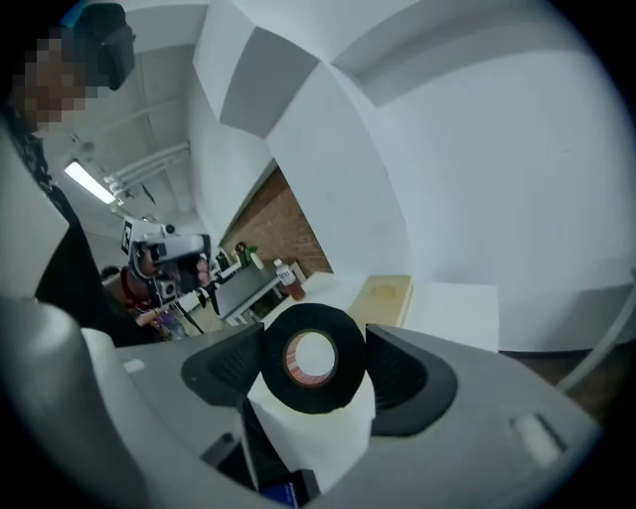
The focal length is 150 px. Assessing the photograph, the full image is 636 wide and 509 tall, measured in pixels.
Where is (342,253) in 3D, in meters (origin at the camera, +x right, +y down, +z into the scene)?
(0.089, -0.005, 0.563)

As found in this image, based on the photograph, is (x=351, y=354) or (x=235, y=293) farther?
(x=235, y=293)

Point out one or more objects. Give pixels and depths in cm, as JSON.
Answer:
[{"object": "white table", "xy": [452, 308], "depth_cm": 28.9}]

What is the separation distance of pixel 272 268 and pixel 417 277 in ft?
3.239

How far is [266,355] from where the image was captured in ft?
0.281

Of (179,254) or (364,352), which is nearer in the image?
(364,352)

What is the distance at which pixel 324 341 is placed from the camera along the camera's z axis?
0.404 m

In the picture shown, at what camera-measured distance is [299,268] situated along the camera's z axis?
1098 millimetres

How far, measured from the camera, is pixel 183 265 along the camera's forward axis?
210mm

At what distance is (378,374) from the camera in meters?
0.069

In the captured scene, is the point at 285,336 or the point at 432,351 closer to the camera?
the point at 432,351

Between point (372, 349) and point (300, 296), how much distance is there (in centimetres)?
55.9

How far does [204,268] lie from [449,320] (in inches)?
21.30

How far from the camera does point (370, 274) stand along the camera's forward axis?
53.2 cm

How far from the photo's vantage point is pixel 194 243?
0.190 m

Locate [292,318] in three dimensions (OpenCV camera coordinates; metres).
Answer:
(-0.016, 0.041, 0.090)

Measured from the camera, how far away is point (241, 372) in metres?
0.063

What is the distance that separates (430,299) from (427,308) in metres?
0.032
